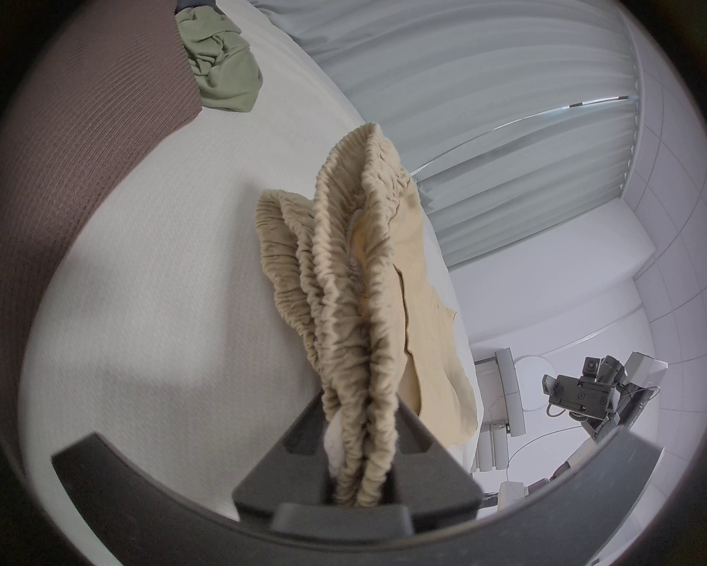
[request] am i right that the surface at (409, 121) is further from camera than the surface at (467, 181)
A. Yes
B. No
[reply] B
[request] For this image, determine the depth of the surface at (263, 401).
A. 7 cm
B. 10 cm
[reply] A
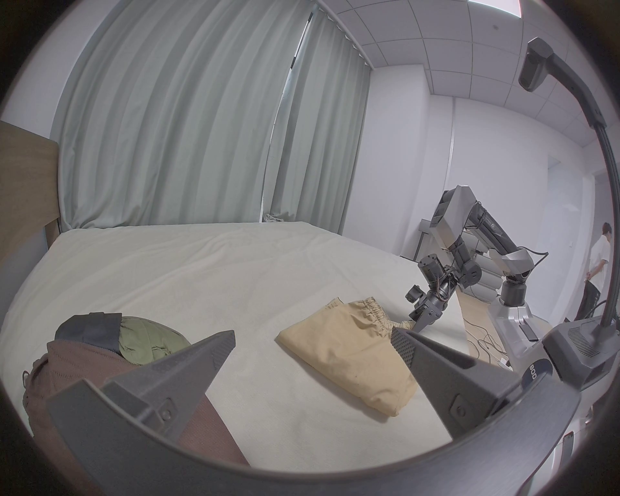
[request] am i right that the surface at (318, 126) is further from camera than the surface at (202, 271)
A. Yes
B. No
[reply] A
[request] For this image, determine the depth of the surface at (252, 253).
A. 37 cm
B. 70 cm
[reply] B
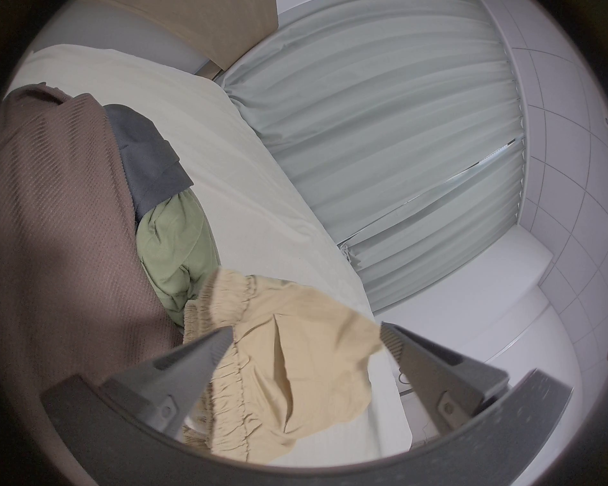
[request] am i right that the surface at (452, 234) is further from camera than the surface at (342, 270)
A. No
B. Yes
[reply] B
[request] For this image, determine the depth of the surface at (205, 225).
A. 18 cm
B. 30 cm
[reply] A
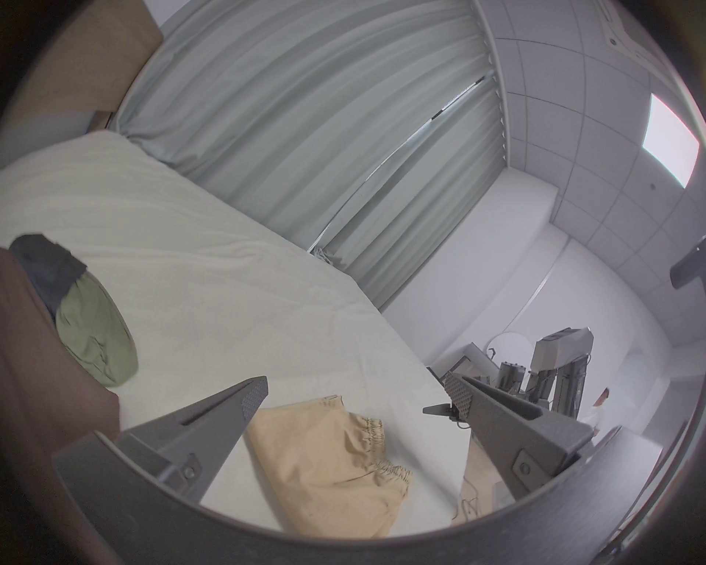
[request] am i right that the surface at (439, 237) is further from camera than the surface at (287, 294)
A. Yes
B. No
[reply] A
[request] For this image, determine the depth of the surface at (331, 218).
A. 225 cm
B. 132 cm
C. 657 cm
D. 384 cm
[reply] B
